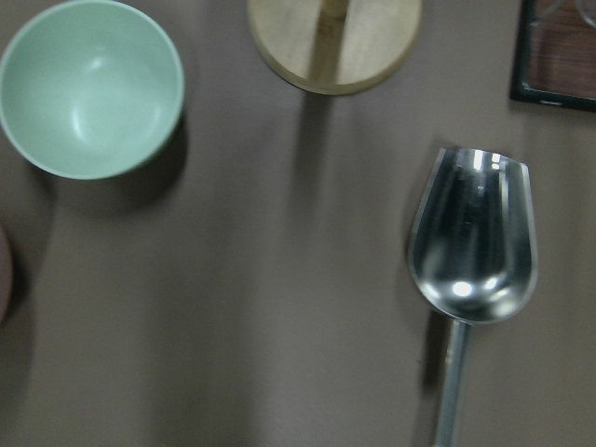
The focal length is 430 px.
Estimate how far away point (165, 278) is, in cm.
36.4
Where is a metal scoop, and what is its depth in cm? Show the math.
Position in the image: (472, 242)
Edge pixels: (426, 297), (528, 297)
Size in pixels = 528 - 426 = 102 px
True size ≈ 8.3 cm
Depth = focal length · true size / size in pixels = 430 · 8.3 / 102 = 35.0 cm
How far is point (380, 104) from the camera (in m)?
0.376
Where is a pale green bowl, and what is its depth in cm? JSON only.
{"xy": [91, 74], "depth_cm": 36.2}
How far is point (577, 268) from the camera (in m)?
0.379
